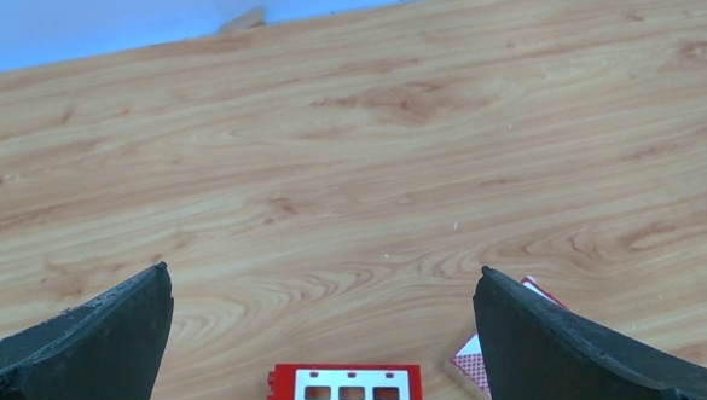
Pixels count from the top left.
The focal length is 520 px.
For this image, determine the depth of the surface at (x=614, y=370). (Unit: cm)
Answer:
That's 8.2 cm.
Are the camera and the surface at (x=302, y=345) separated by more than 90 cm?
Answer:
nope
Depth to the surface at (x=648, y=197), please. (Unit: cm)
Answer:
I'd say 45.5 cm.
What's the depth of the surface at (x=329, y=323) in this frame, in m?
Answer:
It's 0.390 m away.
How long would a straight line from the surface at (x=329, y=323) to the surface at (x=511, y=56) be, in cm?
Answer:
Approximately 34.3 cm.
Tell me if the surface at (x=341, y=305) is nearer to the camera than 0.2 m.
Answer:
nope
